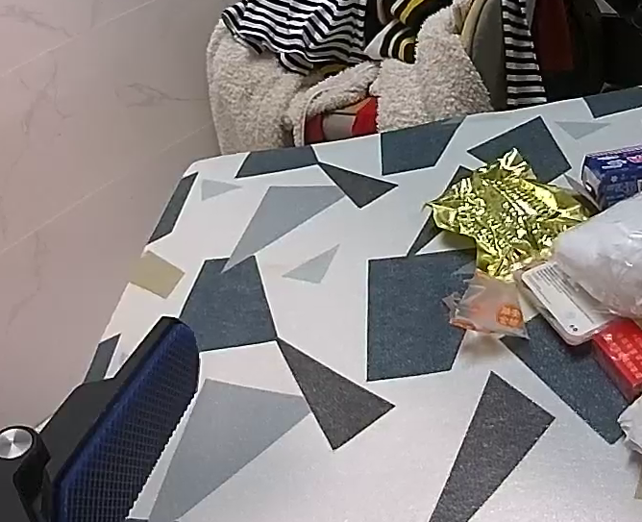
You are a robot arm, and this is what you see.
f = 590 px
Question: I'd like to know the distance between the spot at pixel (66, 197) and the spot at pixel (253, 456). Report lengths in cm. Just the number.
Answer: 89.6

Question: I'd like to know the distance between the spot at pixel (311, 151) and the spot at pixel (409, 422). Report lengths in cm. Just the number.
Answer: 45.8

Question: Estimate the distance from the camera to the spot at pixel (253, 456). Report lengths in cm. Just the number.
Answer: 41.8

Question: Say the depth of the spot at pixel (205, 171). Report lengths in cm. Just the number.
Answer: 79.1

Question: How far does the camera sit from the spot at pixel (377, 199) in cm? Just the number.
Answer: 63.9

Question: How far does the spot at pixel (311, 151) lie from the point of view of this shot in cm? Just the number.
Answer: 77.4

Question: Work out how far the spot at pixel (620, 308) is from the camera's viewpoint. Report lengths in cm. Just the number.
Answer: 36.3

